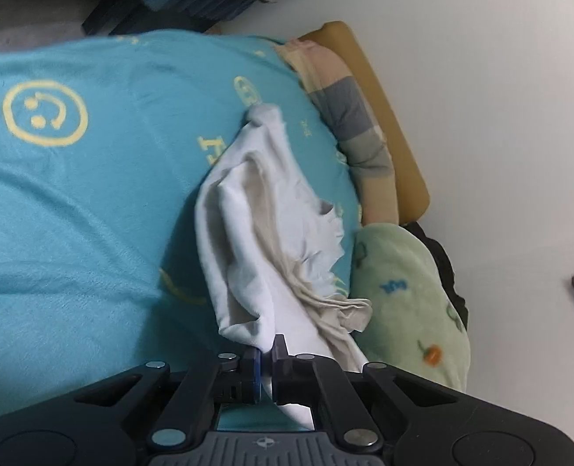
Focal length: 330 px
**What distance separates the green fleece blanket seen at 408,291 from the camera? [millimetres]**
596 millimetres

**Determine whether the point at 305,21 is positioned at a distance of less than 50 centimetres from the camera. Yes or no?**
No

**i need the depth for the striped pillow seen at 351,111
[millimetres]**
846 millimetres

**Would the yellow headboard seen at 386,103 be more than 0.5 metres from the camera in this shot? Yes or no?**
Yes

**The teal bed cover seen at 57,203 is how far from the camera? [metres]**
0.179 metres

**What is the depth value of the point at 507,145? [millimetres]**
1128 millimetres

